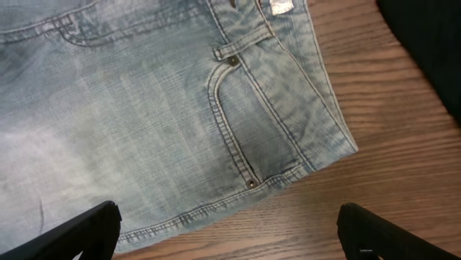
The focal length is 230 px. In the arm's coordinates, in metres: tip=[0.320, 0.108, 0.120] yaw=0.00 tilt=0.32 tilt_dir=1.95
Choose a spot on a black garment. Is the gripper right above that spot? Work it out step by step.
Black garment: at (423, 21)
Spot straight below the gripper: (245, 149)
Offset right in the picture ≈ 0.139 m
Offset up in the picture ≈ 0.108 m
Picture right, in the arm's axes = (cos(yaw), sin(yaw)) = (cos(0.00), sin(0.00)) = (1.000, 0.000)
Picture up, in the arm's axes = (-sin(yaw), cos(yaw)) = (0.000, 1.000)
Move = offset right × picture right + offset up × picture up = 0.139 × (1.000, 0.000) + 0.108 × (0.000, 1.000) = (0.139, 0.108) m
Target = tip + move = (0.320, 0.108) + (0.139, 0.108) = (0.459, 0.216) m
Length of the move = √(0.139² + 0.108²) = 0.176 m
Lined up (within 0.02 m)? 0.176 ≥ 0.02, so no
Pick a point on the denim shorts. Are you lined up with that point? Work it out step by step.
Denim shorts: at (170, 112)
Spot straight below the gripper: (245, 149)
Offset right in the picture ≈ -0.074 m
Offset up in the picture ≈ 0.033 m
Picture right, in the arm's axes = (cos(yaw), sin(yaw)) = (cos(0.00), sin(0.00)) = (1.000, 0.000)
Picture up, in the arm's axes = (-sin(yaw), cos(yaw)) = (0.000, 1.000)
Move = offset right × picture right + offset up × picture up = -0.074 × (1.000, 0.000) + 0.033 × (0.000, 1.000) = (-0.074, 0.033) m
Target = tip + move = (0.320, 0.108) + (-0.074, 0.033) = (0.246, 0.141) m
Length of the move = √((-0.074)² + 0.033²) = 0.081 m
Lined up (within 0.02 m)? 0.081 ≥ 0.02, so no
